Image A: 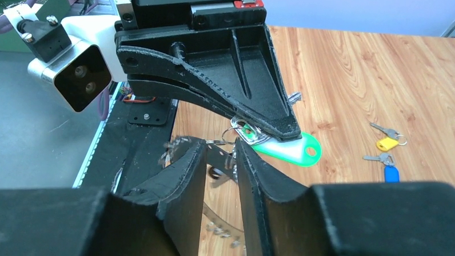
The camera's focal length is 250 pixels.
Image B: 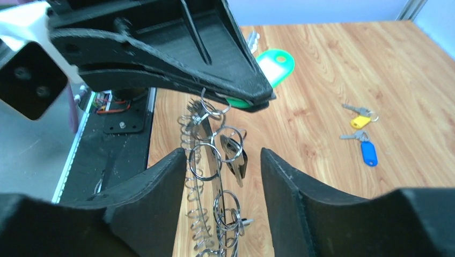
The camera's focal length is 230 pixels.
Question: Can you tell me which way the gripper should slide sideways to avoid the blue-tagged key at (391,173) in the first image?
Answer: left

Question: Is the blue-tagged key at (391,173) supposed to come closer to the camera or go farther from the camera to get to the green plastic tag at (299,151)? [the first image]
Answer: closer

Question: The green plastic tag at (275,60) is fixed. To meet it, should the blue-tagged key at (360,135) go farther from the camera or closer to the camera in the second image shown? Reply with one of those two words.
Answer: closer

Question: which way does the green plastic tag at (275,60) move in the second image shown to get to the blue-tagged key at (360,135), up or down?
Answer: down

